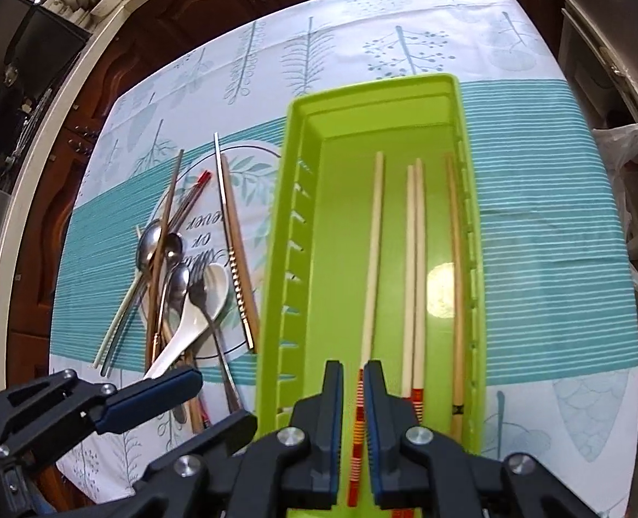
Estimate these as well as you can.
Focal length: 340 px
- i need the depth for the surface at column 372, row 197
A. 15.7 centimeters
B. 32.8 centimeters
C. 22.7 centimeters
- C. 22.7 centimeters
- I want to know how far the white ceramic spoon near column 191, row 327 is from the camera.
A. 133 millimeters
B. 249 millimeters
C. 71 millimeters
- B. 249 millimeters
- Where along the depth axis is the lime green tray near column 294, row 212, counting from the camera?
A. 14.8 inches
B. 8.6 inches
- B. 8.6 inches
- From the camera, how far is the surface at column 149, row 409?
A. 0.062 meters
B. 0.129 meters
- B. 0.129 meters
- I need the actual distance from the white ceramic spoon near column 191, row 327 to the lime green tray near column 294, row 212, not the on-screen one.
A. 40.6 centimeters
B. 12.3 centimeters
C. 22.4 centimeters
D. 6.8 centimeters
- B. 12.3 centimeters
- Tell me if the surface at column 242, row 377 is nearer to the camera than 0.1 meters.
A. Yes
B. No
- B. No
